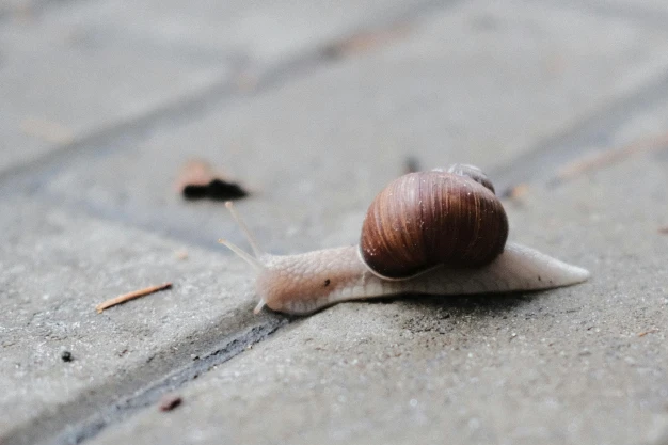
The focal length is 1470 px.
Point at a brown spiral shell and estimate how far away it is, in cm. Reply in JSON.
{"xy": [433, 223], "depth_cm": 36.6}
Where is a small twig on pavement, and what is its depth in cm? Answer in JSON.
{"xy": [631, 151], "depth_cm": 44.2}
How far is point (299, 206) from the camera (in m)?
0.421
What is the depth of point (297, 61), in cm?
52.1
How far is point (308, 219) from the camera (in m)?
0.414
